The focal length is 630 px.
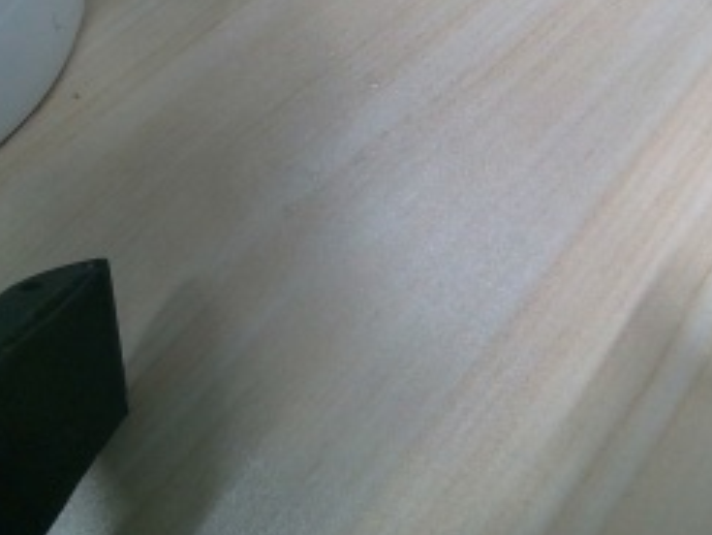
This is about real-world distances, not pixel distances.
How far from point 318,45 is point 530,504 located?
0.094 meters

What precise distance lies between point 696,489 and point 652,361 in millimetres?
19

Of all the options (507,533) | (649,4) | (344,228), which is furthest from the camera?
(649,4)

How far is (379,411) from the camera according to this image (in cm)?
9.8

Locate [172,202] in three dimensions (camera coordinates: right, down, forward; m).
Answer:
(-0.033, -0.012, 0.113)

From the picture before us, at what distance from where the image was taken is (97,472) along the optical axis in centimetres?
9.5

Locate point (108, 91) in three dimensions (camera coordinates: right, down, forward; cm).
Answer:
(-4.9, -3.5, 12.4)

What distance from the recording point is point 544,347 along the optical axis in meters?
0.102

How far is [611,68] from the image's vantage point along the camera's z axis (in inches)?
4.91

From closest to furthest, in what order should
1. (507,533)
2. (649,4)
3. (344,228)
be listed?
(507,533)
(344,228)
(649,4)

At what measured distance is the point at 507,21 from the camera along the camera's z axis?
0.427 feet

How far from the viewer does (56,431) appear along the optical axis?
0.071 meters

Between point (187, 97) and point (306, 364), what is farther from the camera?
point (187, 97)

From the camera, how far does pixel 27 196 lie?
11.4 cm

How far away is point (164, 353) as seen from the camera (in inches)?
4.02

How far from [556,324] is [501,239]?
0.017m

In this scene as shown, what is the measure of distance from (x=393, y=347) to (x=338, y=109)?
0.049 m

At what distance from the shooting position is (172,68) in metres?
0.126

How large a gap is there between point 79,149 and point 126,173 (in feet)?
0.036

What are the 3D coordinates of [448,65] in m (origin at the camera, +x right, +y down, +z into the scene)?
(0.019, -0.041, 0.125)

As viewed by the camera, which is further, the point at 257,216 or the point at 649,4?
the point at 649,4

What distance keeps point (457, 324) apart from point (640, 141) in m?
0.052
